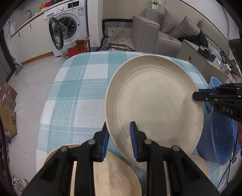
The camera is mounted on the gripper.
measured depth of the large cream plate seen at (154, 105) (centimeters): 14.9
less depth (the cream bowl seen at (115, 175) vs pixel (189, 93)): cream bowl seen at (115, 175)
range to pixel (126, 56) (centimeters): 34.8
